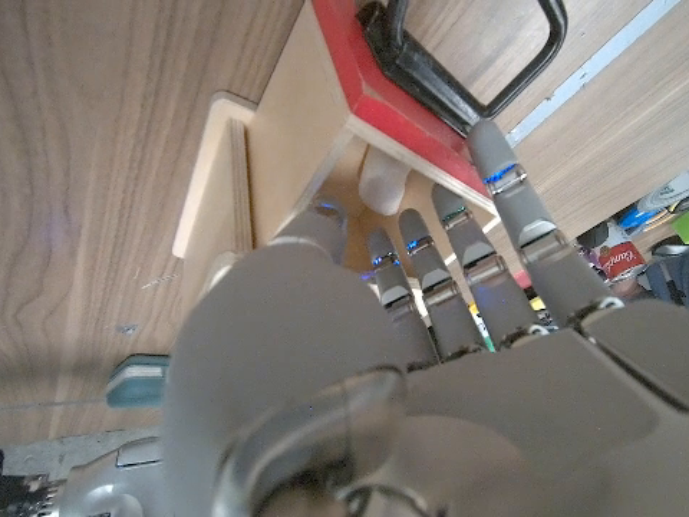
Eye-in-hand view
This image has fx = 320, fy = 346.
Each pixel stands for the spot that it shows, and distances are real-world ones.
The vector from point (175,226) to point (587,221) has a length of 48 cm.
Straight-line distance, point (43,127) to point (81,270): 14 cm.
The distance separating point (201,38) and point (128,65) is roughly 4 cm.
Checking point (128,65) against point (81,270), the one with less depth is point (128,65).
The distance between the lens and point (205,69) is 18 cm.
